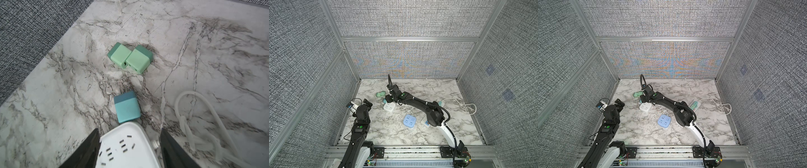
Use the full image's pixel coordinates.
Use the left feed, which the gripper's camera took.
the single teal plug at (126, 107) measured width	42 mm
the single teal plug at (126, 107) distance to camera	168 mm
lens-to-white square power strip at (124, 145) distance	145 mm
